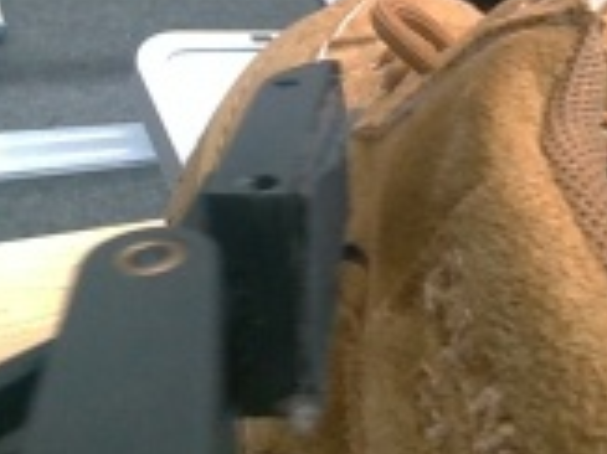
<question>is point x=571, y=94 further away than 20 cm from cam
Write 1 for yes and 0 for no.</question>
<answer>0</answer>
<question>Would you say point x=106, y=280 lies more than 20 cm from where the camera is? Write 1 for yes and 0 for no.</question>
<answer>0</answer>
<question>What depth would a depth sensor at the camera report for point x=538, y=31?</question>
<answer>around 9 cm</answer>
